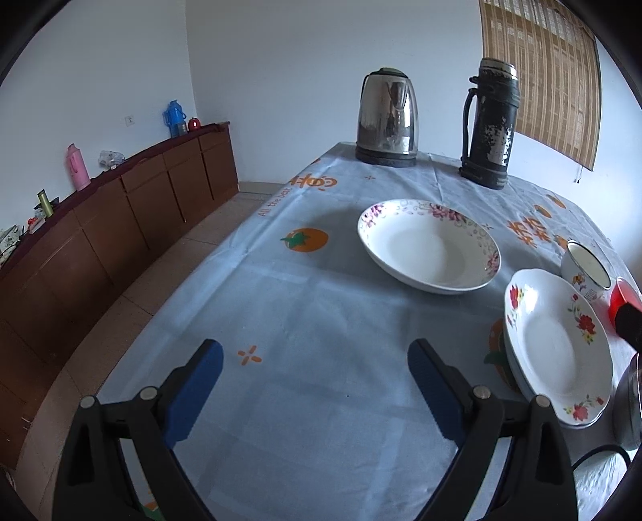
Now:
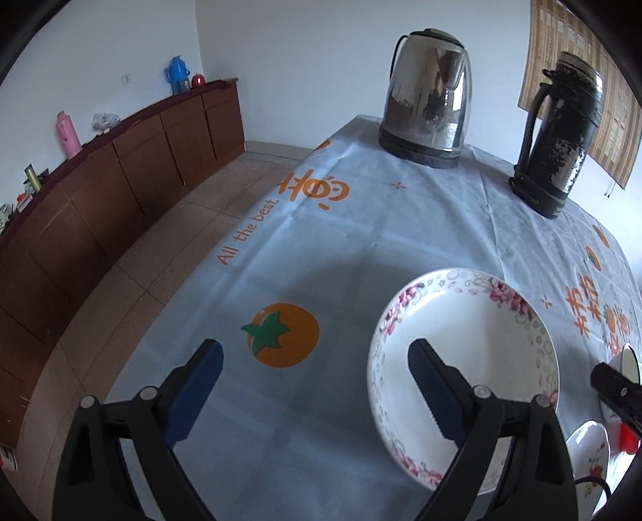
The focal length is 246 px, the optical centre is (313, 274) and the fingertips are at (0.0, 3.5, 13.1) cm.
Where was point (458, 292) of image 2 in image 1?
[411, 214]
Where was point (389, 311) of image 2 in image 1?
[365, 213]
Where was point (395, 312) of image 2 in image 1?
[370, 216]
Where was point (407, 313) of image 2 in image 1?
[379, 222]
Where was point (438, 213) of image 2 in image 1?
[397, 187]
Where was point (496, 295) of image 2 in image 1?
[437, 213]
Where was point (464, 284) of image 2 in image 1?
[413, 209]
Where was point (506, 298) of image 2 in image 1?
[444, 214]
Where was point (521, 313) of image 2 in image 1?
[457, 220]
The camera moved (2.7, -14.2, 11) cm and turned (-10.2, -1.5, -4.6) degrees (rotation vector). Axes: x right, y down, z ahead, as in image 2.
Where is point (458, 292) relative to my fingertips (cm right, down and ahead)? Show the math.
In image 1: (411, 214)
Lens distortion: too large to triangulate
Depth by eye ≈ 18.4 cm
Right of the camera ≈ 12.4 cm
Down from the camera ≈ 1.6 cm
From the fingertips = (right, down, depth) - fingertips = (12.4, 1.6, 18.4) - (0.0, 3.5, 13.1) = (12.4, -1.9, 5.3) cm
Between the fingers? no
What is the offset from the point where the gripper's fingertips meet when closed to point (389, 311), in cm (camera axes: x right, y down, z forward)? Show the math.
In image 1: (365, 213)
Lens distortion: small
Corrected for the turn = (365, 213) rotated by (10.2, 1.5, 4.6) degrees = (382, 168)
Disparity in y = 168 - 311 = -143 px
Pixels from centre = 168 - 274 = -106 px
Depth = (focal length · move down - pixels from centre · move ahead) / disparity = (246 · (-14.2) - (-106) · 11) / (-143) = (-3493.2 - (-1166)) / (-143) = -2327.2 / (-143) = 16.3 cm
Right of the camera ≈ 5.2 cm
Down from the camera ≈ 2.6 cm
From the fingertips = (right, down, depth) - fingertips = (5.2, 2.6, 16.3) - (0.0, 3.5, 13.1) = (5.2, -0.9, 3.2) cm
Between the fingers? no
